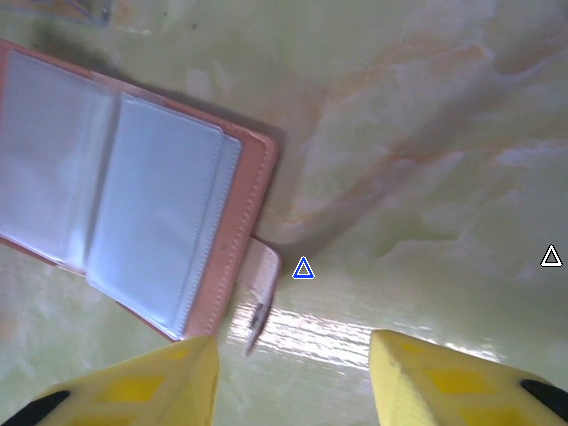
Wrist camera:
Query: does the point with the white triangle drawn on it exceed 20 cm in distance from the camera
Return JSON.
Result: {"answer": false}
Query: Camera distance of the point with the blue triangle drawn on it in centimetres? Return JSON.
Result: {"answer_cm": 13.8}
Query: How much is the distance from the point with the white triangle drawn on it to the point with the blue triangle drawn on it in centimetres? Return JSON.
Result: {"answer_cm": 8.2}
